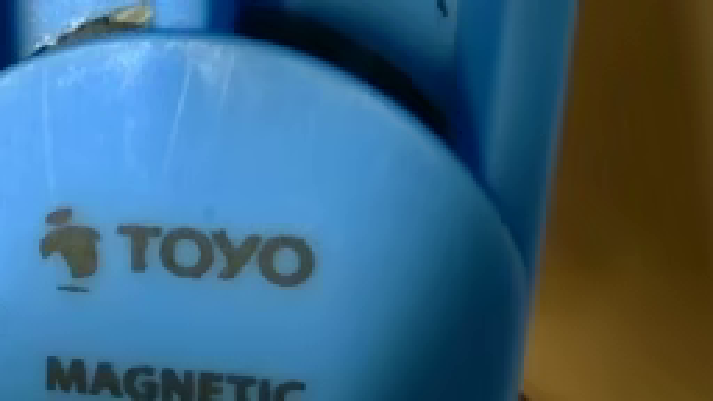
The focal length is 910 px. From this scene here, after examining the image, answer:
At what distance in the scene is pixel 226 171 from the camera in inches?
2.49

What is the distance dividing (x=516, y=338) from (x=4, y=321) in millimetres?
38

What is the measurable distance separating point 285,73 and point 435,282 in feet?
0.060

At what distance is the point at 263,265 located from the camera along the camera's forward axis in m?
0.065

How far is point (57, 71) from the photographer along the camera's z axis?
0.201 ft

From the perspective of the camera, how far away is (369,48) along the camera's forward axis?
2.84 inches

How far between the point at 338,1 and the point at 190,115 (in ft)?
0.054

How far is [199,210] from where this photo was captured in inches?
2.51

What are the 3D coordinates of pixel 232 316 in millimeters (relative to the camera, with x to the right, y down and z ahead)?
(-9, 8, 66)

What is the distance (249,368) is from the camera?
2.63 inches

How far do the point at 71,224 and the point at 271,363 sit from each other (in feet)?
0.059

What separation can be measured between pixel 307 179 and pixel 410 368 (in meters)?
0.016

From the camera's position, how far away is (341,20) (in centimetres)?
7.2

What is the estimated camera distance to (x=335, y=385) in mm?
67

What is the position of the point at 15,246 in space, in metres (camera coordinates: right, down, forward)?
(-0.025, 0.003, 0.064)

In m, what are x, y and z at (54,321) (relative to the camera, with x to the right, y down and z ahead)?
(-0.023, 0.009, 0.066)

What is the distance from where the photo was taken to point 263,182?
0.208ft
